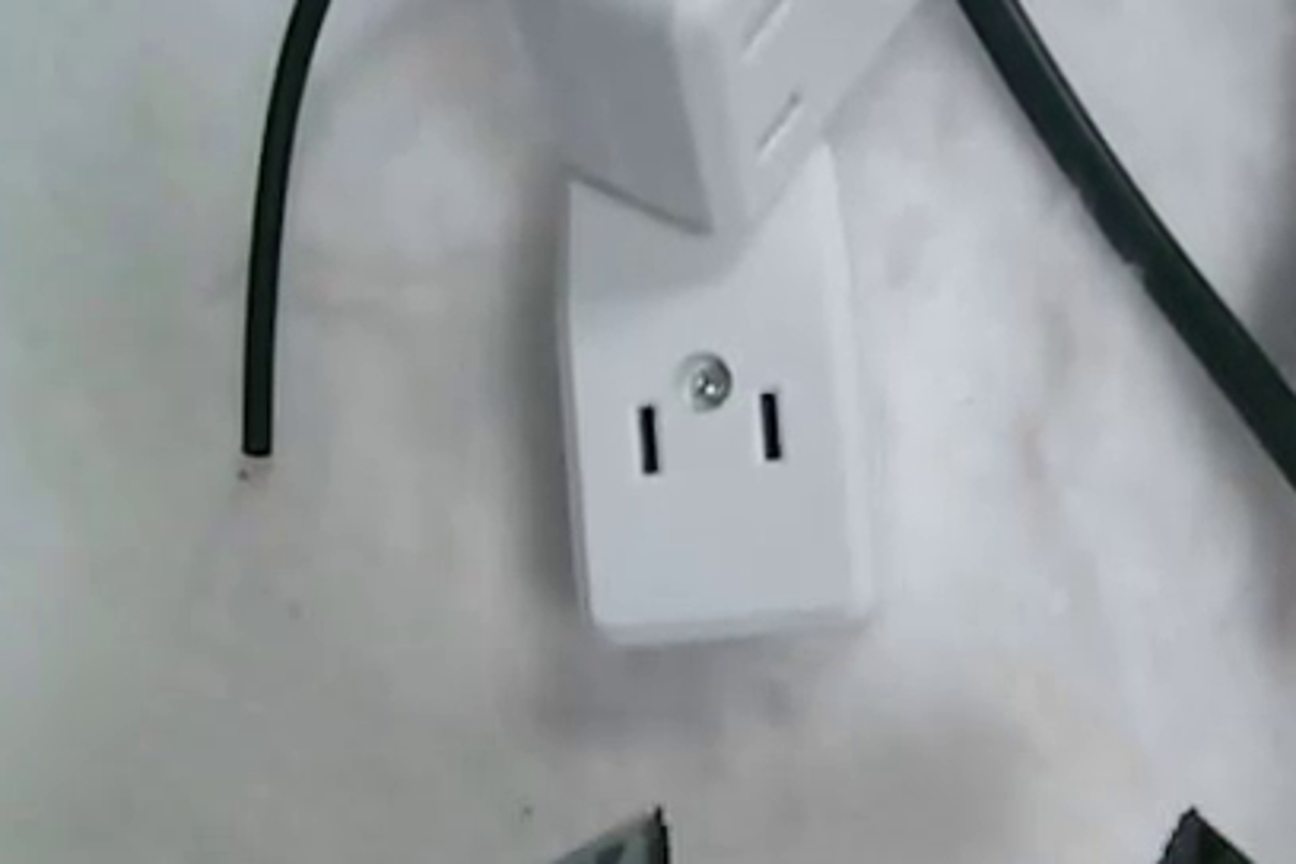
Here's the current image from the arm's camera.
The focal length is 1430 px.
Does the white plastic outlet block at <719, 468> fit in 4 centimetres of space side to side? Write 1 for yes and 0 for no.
1
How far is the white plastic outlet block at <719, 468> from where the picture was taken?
Around 5.3 inches.
